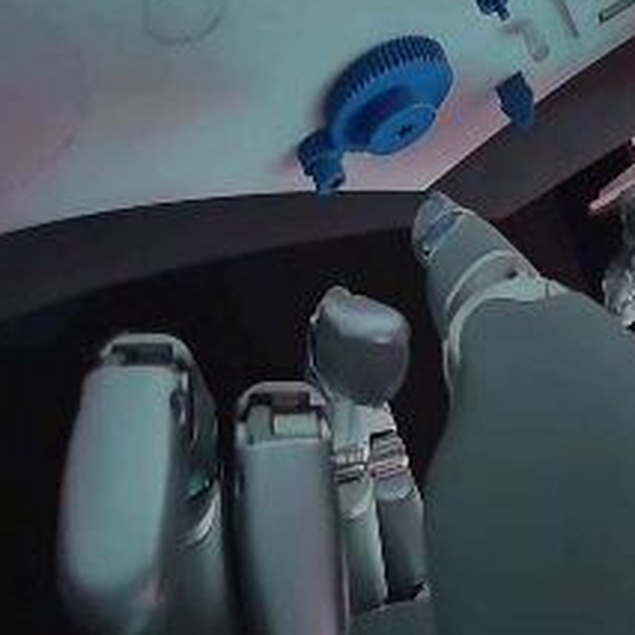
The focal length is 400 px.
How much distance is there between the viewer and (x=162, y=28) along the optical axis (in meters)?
0.105

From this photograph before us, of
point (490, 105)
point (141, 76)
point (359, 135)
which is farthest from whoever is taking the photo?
point (490, 105)

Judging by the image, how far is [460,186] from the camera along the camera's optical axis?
38.0 centimetres

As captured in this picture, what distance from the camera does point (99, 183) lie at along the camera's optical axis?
0.490ft

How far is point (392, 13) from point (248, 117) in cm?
6.4

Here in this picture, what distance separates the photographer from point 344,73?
15.9 centimetres

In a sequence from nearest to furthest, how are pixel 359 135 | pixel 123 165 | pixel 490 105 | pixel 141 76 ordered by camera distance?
1. pixel 141 76
2. pixel 123 165
3. pixel 359 135
4. pixel 490 105

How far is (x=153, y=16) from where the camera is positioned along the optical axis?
100mm

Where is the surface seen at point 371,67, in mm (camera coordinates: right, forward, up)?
(17, 151, 80)

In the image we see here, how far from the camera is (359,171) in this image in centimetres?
25.5

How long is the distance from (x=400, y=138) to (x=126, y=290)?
0.179m

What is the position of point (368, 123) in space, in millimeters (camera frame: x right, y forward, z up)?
(19, 171, 68)

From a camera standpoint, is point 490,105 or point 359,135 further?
point 490,105

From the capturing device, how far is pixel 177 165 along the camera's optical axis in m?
0.167

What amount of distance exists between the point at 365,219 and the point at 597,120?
268mm

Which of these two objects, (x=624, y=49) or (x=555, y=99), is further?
(x=555, y=99)

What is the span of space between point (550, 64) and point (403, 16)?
12.9 cm

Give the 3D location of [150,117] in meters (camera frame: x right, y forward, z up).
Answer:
(-0.061, 0.135, 0.055)

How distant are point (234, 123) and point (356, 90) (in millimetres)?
50

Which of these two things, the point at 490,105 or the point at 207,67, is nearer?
the point at 207,67

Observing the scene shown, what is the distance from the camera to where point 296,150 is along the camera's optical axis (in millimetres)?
200

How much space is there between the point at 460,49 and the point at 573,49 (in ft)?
0.306

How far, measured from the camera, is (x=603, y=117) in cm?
34.1
